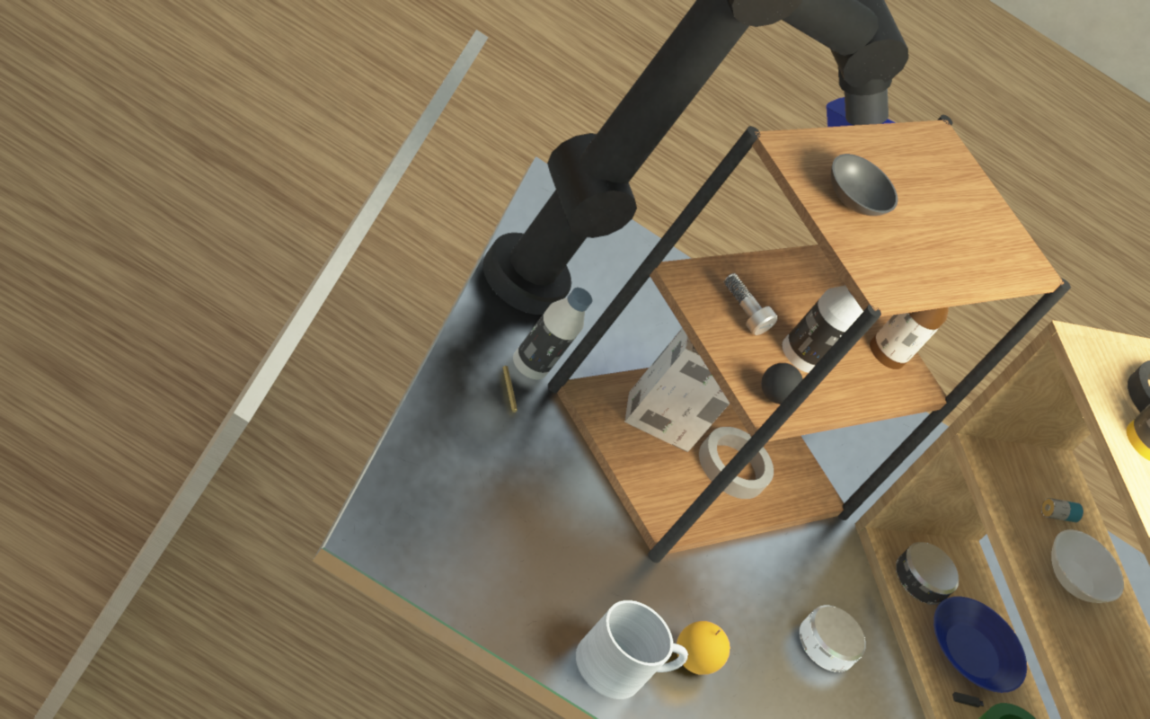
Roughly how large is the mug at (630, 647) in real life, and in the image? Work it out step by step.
Actual span ~ 11.9 cm
Opposite edges: (587, 681), (664, 622)
Span in pixels = sqrt((664 - 587)**2 + (681 - 622)**2) = 97 px
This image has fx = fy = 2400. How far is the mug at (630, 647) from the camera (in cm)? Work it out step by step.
Depth = focal length * actual span / span in pixels = 2400 * 11.9 / 97 = 294.4 cm
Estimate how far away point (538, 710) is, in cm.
370.1
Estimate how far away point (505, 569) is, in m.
2.931
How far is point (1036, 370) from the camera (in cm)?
308.5
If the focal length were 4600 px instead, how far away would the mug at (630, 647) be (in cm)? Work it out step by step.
Depth = focal length * actual span / span in pixels = 4600 * 11.9 / 97 = 564.3 cm
